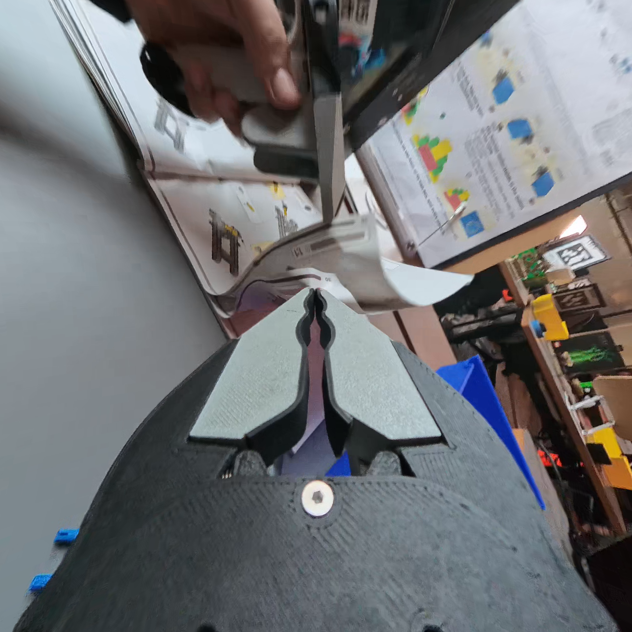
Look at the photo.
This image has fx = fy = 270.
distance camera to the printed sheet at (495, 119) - 0.350 metres
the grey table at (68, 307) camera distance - 0.157 metres
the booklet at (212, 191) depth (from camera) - 0.252 metres
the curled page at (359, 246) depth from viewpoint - 0.168 metres
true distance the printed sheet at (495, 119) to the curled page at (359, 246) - 0.352 metres
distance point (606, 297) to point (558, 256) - 4.006 metres
